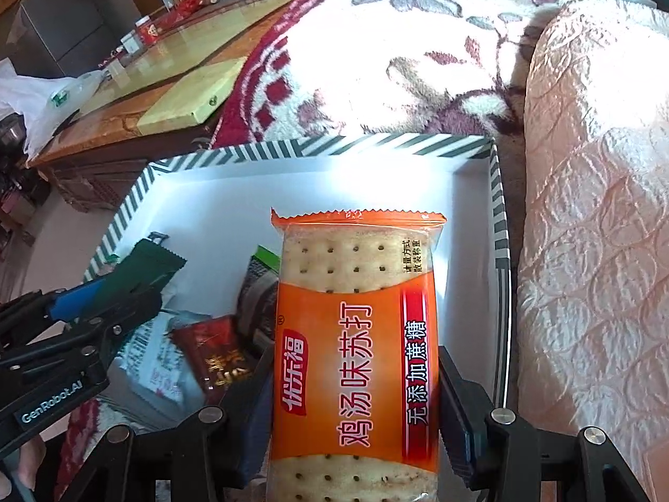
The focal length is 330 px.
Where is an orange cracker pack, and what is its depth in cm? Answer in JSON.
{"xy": [354, 445], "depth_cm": 8.9}
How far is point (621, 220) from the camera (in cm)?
12.1
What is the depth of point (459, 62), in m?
0.202
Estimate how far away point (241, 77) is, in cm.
29.5
